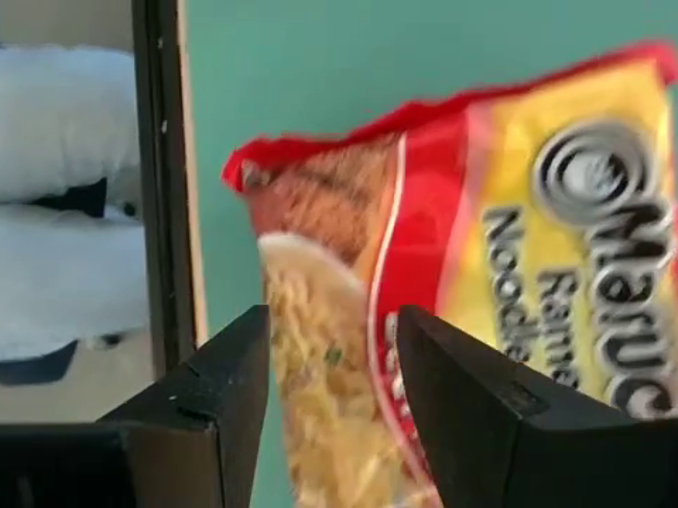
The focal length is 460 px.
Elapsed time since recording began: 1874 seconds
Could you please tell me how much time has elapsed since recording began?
1874 seconds
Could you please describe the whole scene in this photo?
A red and yellow packet of Maruchan ramen noodles lies on a green surface, with two black gripper fingers in front of it. On the left, past a dark edge, there is something white and puffy on a pale floor.
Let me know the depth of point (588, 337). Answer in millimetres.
106
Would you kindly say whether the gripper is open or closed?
The gripper is open, with a gap between its fingers.
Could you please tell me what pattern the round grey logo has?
Concentric rings
